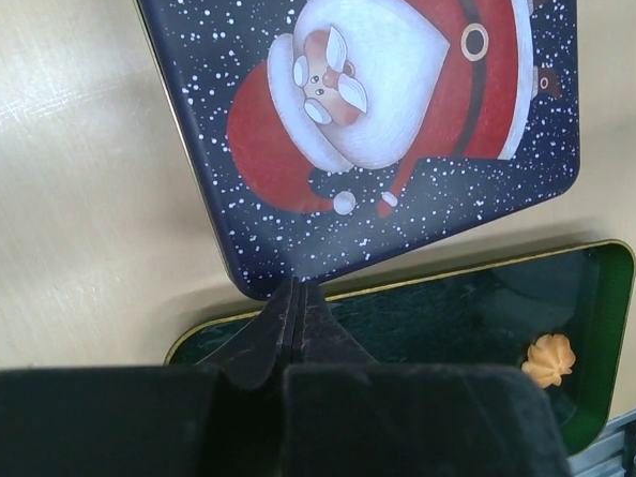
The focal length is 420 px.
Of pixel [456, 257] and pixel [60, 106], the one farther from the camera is pixel [456, 257].
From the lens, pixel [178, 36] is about 12.9 centimetres away.
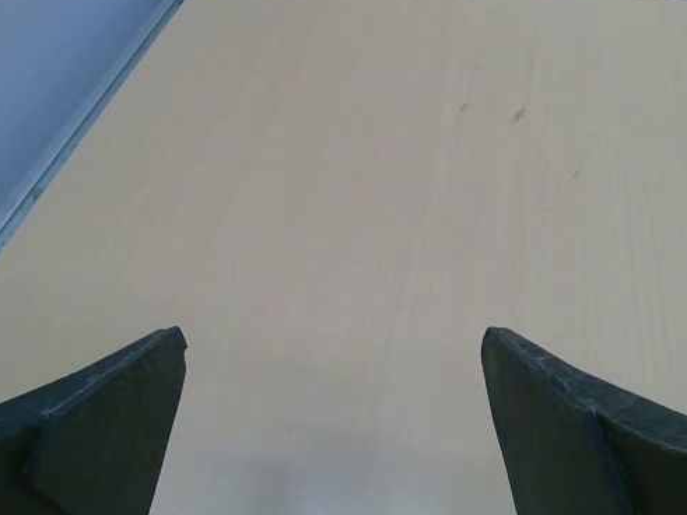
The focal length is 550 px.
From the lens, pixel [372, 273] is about 26.7 centimetres away.
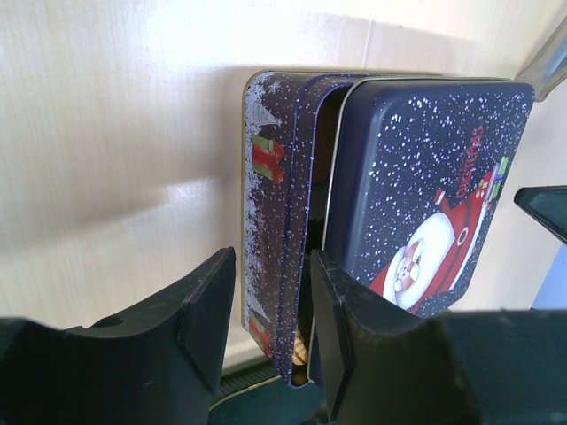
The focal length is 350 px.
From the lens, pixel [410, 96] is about 13.7 centimetres away.
